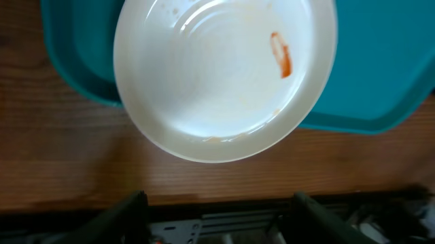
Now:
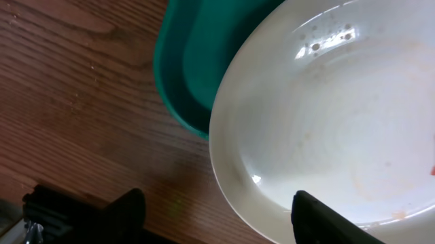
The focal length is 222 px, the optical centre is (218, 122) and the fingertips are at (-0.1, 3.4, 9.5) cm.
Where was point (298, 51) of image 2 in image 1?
[164, 18]
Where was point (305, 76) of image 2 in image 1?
[177, 35]
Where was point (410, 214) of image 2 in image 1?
[281, 108]
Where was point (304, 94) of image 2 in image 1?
[182, 48]
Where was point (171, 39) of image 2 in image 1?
[58, 34]
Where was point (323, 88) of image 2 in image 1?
[192, 40]
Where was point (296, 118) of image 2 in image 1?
[183, 68]
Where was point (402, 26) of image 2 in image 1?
out of view
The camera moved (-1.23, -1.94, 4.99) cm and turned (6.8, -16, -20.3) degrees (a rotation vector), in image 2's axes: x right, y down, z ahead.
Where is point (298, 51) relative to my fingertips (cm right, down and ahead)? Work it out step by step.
Match in image 1: (164, 18)
Lens distortion: small
Without the rotation = (164, 18) rotated by (-6.8, 16, 20.3) degrees = (259, 48)
Parallax in x = 259 - 298 = -39 px
Pixels from centre = 259 - 218 = 41 px
Depth = (focal length * move right - pixels from centre * move ahead) / parallax = (222 * (-1.23) - 41 * 4.99) / (-39) = (-273.06 - 204.59) / (-39) = -477.65 / (-39) = 12.2 cm
Right of the camera = (x - centre x) * depth / focal length = (298 - 218) * 12.2 / 222 = 4.4 cm
Down from the camera = (y - centre y) * depth / focal length = (51 - 122) * 12.2 / 222 = -3.9 cm
Offset = (right, down, depth) - fingertips = (4.4, -3.9, 12.2) - (-0.1, 3.4, 9.5) = (4.5, -7.3, 2.7) cm
Would the fingertips close on that exact spot? no
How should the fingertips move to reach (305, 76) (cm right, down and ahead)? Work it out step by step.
Match in image 1: (177, 35)
Lens distortion: small
Without the rotation = (177, 35) rotated by (-6.8, 16, 20.3) degrees = (266, 66)
Parallax in x = 266 - 305 = -39 px
Pixels from centre = 266 - 218 = 48 px
Depth = (focal length * move right - pixels from centre * move ahead) / parallax = (222 * (-1.23) - 48 * 4.99) / (-39) = (-273.06 - 239.52) / (-39) = -512.58 / (-39) = 13.1 cm
Right of the camera = (x - centre x) * depth / focal length = (305 - 218) * 13.1 / 222 = 5.1 cm
Down from the camera = (y - centre y) * depth / focal length = (76 - 122) * 13.1 / 222 = -2.7 cm
Offset = (right, down, depth) - fingertips = (5.1, -2.7, 13.1) - (-0.1, 3.4, 9.5) = (5.2, -6.1, 3.6) cm
Would the fingertips close on that exact spot? no
